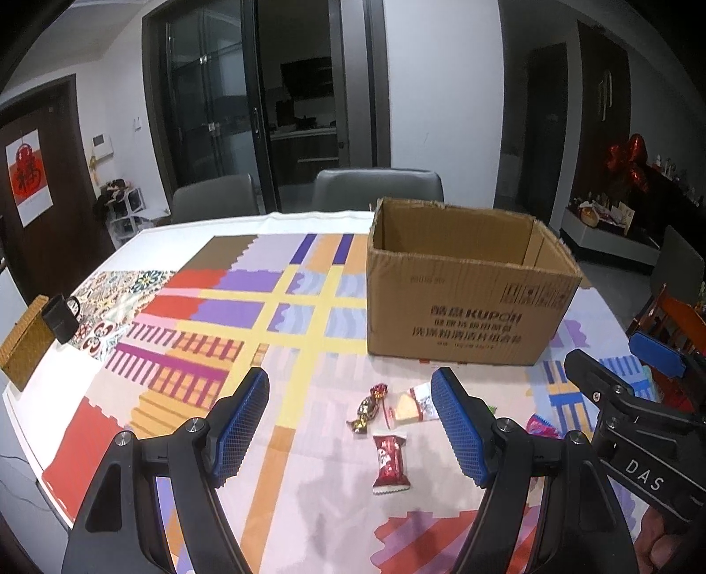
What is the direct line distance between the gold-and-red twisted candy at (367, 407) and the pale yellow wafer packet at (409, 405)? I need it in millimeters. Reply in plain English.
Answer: The pale yellow wafer packet at (409, 405) lies at a distance from the gold-and-red twisted candy at (367, 407) of about 46mm.
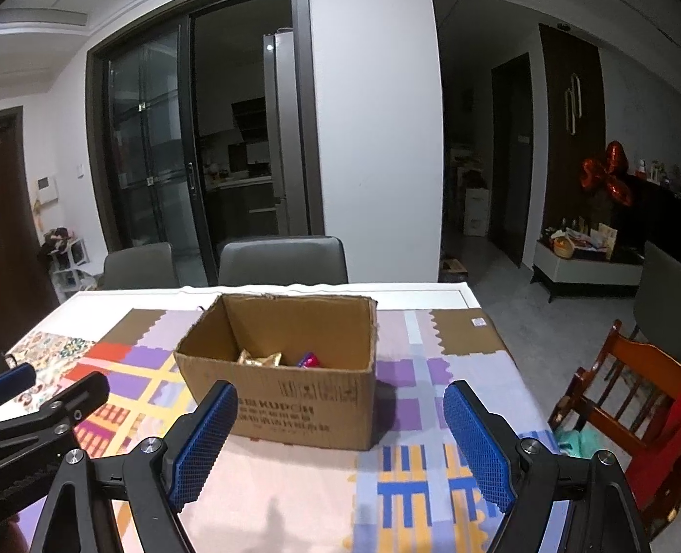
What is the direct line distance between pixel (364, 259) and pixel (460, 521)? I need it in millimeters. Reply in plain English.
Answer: Pixel (460, 521) lies at a distance from pixel (364, 259) of about 1382mm.
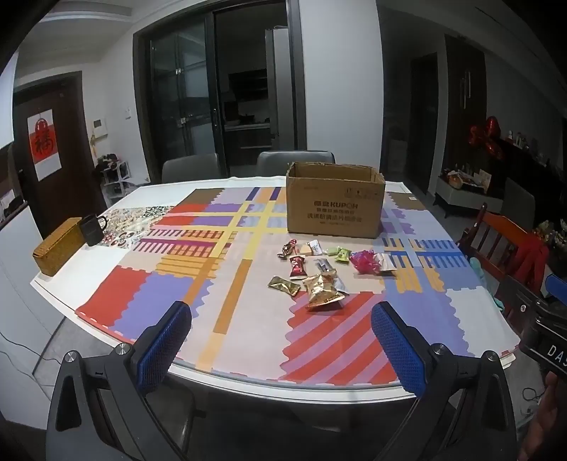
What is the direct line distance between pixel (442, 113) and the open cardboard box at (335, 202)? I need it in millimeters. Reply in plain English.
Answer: The open cardboard box at (335, 202) lies at a distance from pixel (442, 113) of about 2710mm.
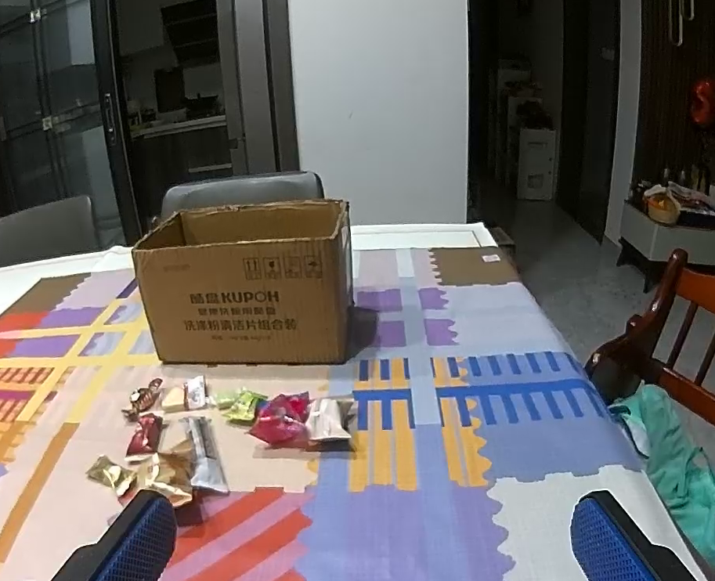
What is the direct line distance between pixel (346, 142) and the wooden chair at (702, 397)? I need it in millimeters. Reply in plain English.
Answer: The wooden chair at (702, 397) lies at a distance from pixel (346, 142) of about 1368mm.
